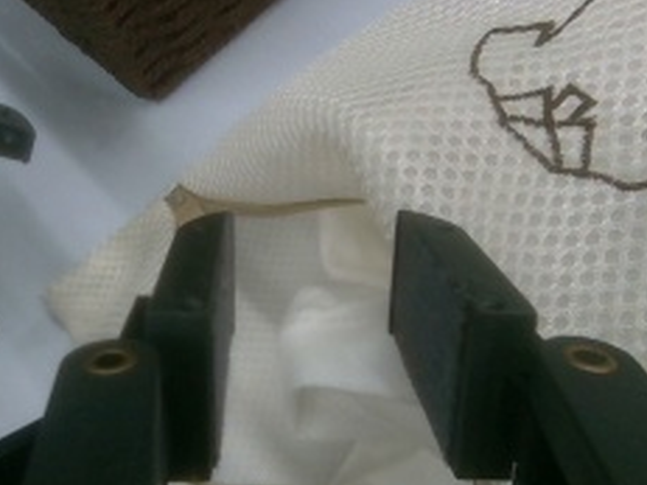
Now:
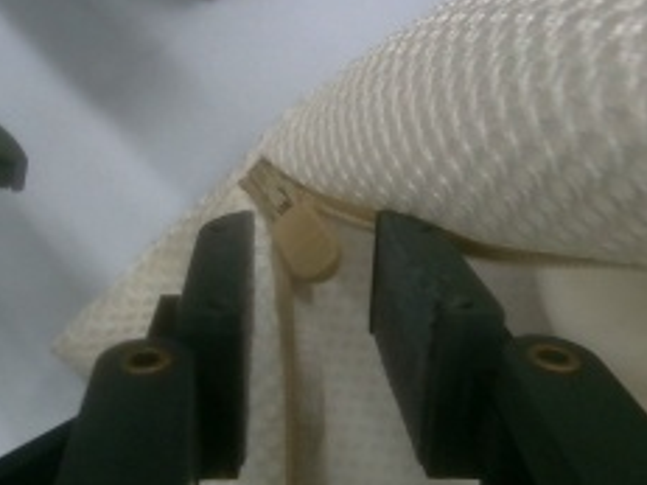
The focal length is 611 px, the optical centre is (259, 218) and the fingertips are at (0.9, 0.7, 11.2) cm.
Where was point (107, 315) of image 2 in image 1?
[80, 274]
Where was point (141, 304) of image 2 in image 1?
[102, 268]
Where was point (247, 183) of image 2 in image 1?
[170, 200]
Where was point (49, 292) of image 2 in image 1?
[33, 262]
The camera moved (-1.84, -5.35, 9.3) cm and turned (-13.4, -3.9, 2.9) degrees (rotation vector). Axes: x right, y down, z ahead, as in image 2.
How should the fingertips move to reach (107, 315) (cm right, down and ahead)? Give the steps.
In image 1: (80, 274)
Lens distortion: small
Without the rotation = (80, 274) rotated by (13.4, 3.9, -2.9) degrees = (123, 139)
Disparity in y = 139 − 315 = -176 px
Pixels from centre = 139 − 218 = -79 px
Depth = (focal length × move down − pixels from centre × move ahead) ÷ disparity = (611 × (-5.35) − (-79) × 9.3) ÷ (-176) = (-3268.85 − (-734.7)) ÷ (-176) = -2534.15 ÷ (-176) = 14.4 cm
Right of the camera = (x − centre x) × depth ÷ focal length = (107 − 259) × 14.4 ÷ 611 = -3.6 cm
Down from the camera = (y − centre y) × depth ÷ focal length = (315 − 218) × 14.4 ÷ 611 = 2.3 cm
From the fingertips = (right, down, depth) − fingertips = (-3.6, 2.3, 14.4) − (0.9, 0.7, 11.2) = (-4.5, 1.6, 3.2) cm
Between the fingers? no
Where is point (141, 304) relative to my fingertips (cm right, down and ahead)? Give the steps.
In image 1: (102, 268)
Lens distortion: small
Without the rotation = (102, 268) rotated by (13.4, 3.9, -2.9) degrees = (144, 131)
Disparity in y = 131 − 304 = -173 px
Pixels from centre = 131 − 218 = -87 px
Depth = (focal length × move down − pixels from centre × move ahead) ÷ disparity = (611 × (-5.35) − (-87) × 9.3) ÷ (-173) = (-3268.85 − (-809.1)) ÷ (-173) = -2459.75 ÷ (-173) = 14.2 cm
Right of the camera = (x − centre x) × depth ÷ focal length = (141 − 259) × 14.2 ÷ 611 = -2.7 cm
Down from the camera = (y − centre y) × depth ÷ focal length = (304 − 218) × 14.2 ÷ 611 = 2.0 cm
From the fingertips = (right, down, depth) − fingertips = (-2.7, 2.0, 14.2) − (0.9, 0.7, 11.2) = (-3.6, 1.3, 3.0) cm
Between the fingers? no
